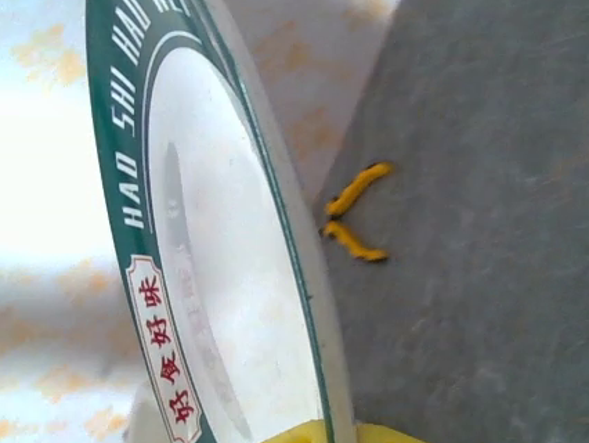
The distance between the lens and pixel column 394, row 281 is 0.487 meters.
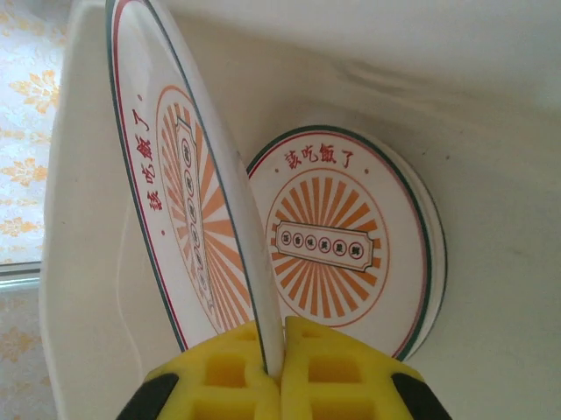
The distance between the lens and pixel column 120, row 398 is 0.202 meters.
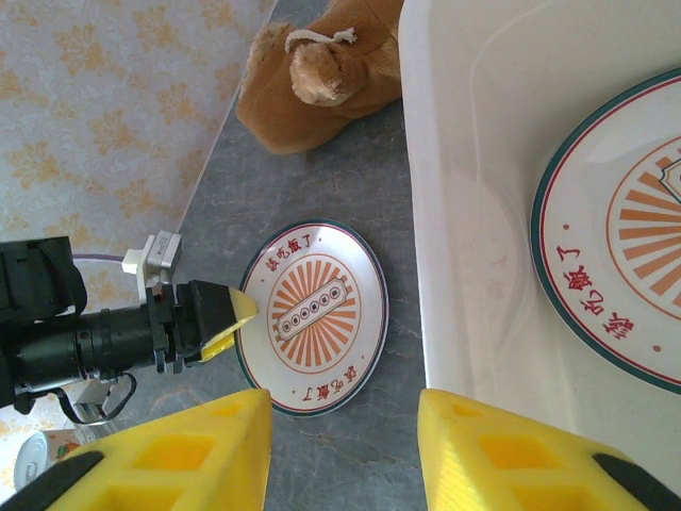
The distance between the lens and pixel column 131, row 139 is 0.544 meters.
